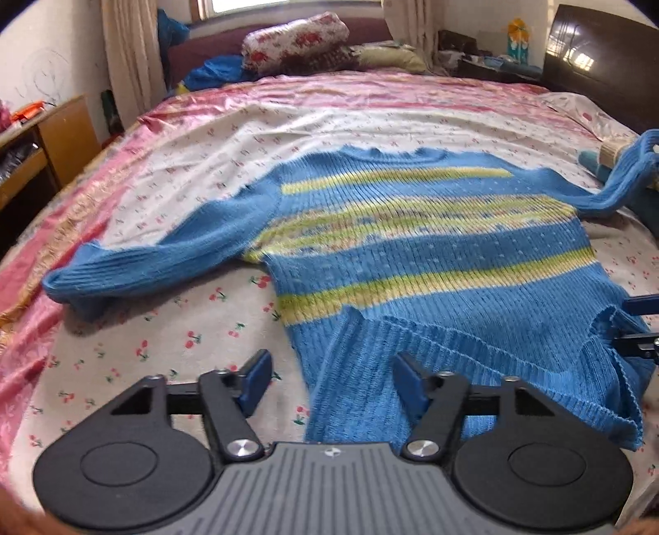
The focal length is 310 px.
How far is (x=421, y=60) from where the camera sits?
1.410 m

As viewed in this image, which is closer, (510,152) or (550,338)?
(550,338)

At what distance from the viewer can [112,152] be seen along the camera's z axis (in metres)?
0.632

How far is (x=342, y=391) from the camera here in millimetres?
158

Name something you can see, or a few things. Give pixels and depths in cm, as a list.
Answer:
- blue sweater (433, 247): 25.1 cm
- bed (206, 321): 22.2 cm

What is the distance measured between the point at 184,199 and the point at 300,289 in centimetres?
24.1

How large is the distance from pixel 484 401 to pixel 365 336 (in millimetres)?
96

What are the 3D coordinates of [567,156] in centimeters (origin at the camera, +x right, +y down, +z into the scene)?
(49.3, -26.9, 45.8)

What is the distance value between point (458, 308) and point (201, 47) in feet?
7.827

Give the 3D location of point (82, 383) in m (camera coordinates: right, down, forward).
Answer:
(-0.212, 0.084, 0.186)

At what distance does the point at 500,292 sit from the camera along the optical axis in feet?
0.731

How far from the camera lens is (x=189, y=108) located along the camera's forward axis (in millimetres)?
818

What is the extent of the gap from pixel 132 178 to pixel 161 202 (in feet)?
0.486

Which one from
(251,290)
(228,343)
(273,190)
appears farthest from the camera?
(273,190)

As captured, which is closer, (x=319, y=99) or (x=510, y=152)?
(x=510, y=152)

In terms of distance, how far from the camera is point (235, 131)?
1.657ft

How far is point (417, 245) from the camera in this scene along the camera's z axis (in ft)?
0.823

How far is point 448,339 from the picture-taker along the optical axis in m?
0.177
